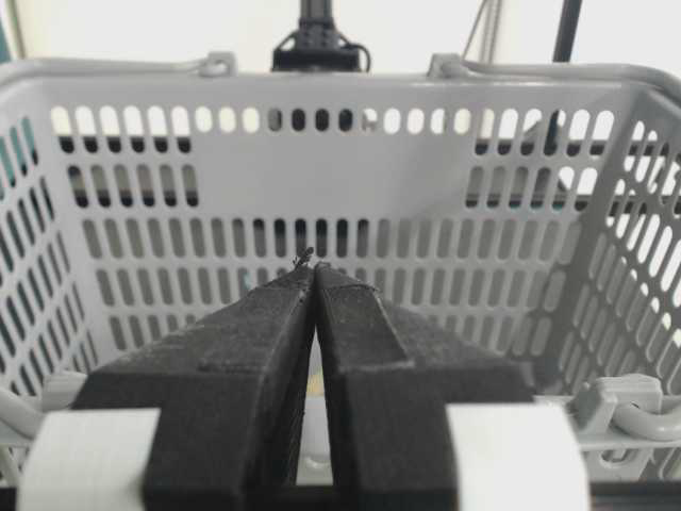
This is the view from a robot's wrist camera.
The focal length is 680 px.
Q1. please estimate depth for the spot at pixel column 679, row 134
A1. 34.3 cm.

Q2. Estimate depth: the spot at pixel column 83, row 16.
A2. 96.7 cm or so.

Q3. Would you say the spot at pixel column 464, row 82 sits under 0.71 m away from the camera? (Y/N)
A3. Y

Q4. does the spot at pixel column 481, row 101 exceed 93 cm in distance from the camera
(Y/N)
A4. N

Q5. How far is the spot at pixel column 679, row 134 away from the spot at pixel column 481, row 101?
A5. About 10.4 cm apart.

